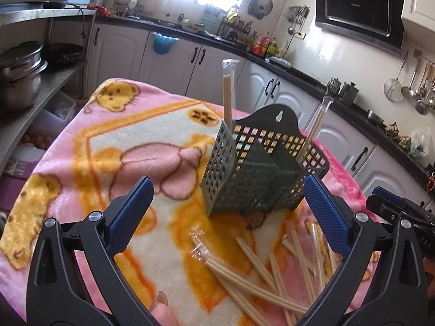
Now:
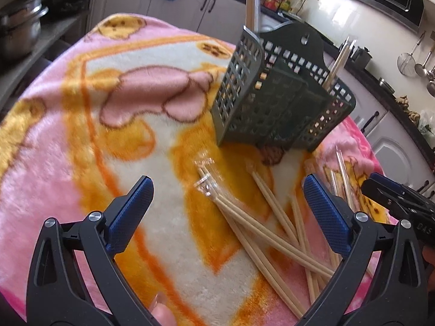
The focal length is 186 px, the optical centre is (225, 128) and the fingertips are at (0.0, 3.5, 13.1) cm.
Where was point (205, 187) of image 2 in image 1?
[198, 254]
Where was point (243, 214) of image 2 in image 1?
[228, 272]
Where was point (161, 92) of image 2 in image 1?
[157, 173]
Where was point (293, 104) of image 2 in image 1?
[267, 182]
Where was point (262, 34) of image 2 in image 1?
[239, 121]
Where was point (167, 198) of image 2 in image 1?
[169, 262]
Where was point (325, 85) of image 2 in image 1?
[301, 151]
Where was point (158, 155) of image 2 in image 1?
[160, 230]
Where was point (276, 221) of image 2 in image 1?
[257, 274]
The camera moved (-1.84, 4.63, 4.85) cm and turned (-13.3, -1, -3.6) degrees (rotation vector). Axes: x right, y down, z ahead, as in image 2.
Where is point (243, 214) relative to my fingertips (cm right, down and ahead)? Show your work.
Match in image 1: (228, 272)
Lens distortion: too large to triangulate
Estimated depth ≈ 14.8 cm
Right of the camera ≈ 1.5 cm
Down from the camera ≈ 7.4 cm
Offset = (right, down, depth) - fingertips = (1.5, 7.4, 14.8) - (0.0, 3.5, 13.1) = (1.5, 3.9, 1.7) cm
Between the fingers? no
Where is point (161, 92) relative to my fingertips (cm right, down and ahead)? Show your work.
Match in image 1: (157, 173)
Lens distortion: too large to triangulate
Estimated depth ≈ 22.8 cm
Right of the camera ≈ -8.4 cm
Down from the camera ≈ -4.7 cm
Offset = (right, down, depth) - fingertips = (-8.4, -4.7, 22.8) - (0.0, 3.5, 13.1) = (-8.4, -8.2, 9.7) cm
Between the fingers? no
